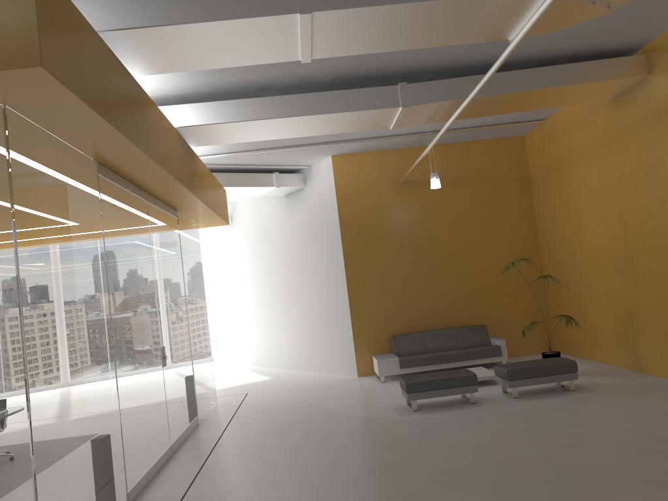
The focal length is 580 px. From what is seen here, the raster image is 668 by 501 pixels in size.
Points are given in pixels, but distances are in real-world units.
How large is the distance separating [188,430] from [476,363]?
530cm

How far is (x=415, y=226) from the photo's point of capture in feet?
38.7

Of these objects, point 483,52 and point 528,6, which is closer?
point 528,6

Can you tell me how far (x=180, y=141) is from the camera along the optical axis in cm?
735

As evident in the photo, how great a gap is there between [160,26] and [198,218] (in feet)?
17.9

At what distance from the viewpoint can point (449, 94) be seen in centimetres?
750

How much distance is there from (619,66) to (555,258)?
4440 millimetres

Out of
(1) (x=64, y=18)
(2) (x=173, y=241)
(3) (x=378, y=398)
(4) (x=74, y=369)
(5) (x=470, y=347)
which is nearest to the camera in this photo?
(1) (x=64, y=18)

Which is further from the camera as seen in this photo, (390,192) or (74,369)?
(390,192)

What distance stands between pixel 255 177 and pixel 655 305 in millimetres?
7707

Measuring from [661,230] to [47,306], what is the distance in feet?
24.4

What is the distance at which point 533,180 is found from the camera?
11.8 meters

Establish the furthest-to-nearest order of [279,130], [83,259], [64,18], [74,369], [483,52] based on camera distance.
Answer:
1. [279,130]
2. [483,52]
3. [83,259]
4. [74,369]
5. [64,18]

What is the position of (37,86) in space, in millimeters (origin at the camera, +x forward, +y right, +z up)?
(3687, -1890, 1046)

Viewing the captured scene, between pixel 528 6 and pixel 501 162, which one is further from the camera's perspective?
pixel 501 162

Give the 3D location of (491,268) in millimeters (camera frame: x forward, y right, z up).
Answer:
(11792, 3211, -366)

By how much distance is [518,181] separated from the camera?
470 inches

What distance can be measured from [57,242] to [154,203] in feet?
10.5

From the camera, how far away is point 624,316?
352 inches

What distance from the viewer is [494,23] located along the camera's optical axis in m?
5.50

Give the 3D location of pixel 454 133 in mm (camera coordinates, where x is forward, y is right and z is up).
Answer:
(11180, 2326, 2263)

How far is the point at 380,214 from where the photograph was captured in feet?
38.6

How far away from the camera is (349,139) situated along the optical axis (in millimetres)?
10683
